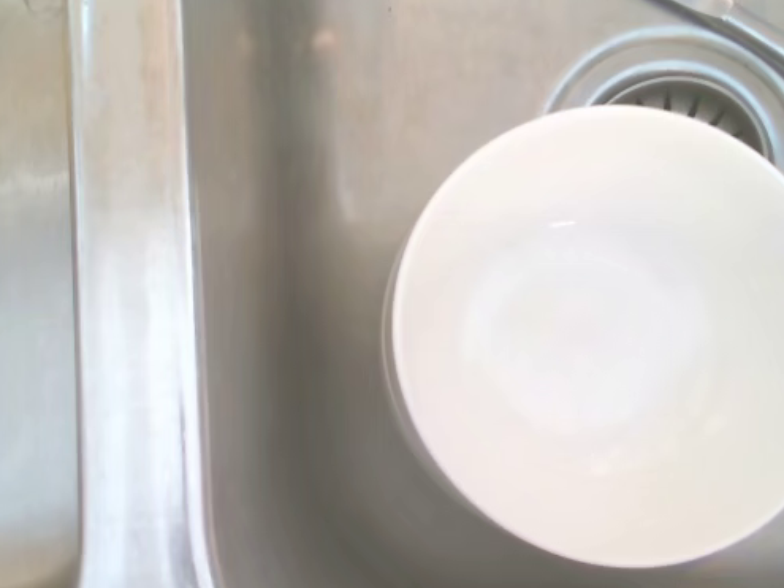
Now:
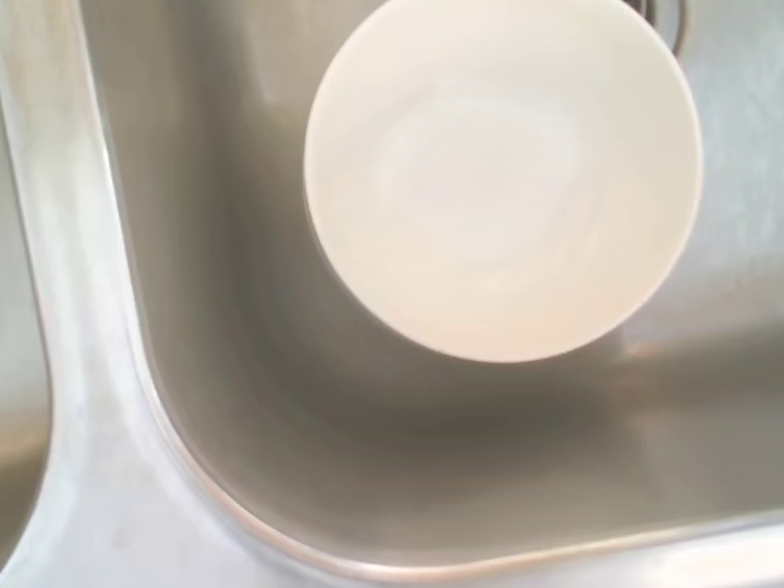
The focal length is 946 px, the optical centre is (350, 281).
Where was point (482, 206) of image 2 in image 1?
[586, 371]
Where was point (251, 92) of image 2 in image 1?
[325, 209]
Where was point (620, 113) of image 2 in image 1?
[759, 286]
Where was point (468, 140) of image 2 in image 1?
[577, 293]
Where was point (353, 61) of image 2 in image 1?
[463, 191]
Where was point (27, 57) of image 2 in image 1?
[115, 146]
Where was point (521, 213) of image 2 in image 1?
[631, 384]
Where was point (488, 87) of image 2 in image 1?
[608, 239]
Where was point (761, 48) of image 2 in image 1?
out of view
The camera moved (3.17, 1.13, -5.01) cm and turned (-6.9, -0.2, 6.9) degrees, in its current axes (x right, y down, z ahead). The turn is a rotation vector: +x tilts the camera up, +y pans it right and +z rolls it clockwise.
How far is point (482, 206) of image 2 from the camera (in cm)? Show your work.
Match in image 1: (586, 371)
Lens distortion: small
With the camera's turn undone = (586, 371) rotated by (6.9, 0.2, -6.9) degrees = (591, 228)
Shift in x = 591 − 482 = 109 px
Pixels from centre = 591 − 350 = 241 px
Depth = (focal length × move right − pixels from centre × move ahead) / shift = (946 × 3.17 − 241 × (-5.01)) / 109 = (2998.82 − (-1207.41)) / 109 = 4206.23 / 109 = 38.6 cm
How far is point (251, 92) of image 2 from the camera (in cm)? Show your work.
Match in image 1: (325, 209)
Lens distortion: small
With the camera's turn undone = (325, 209) rotated by (6.9, 0.2, -6.9) degrees = (312, 96)
Shift in x = 312 − 251 = 61 px
Pixels from centre = 312 − 350 = -38 px
Depth = (focal length × move right − pixels from centre × move ahead) / shift = (946 × 3.17 − (-38) × (-5.01)) / 61 = (2998.82 − 190.38) / 61 = 2808.44 / 61 = 46.0 cm
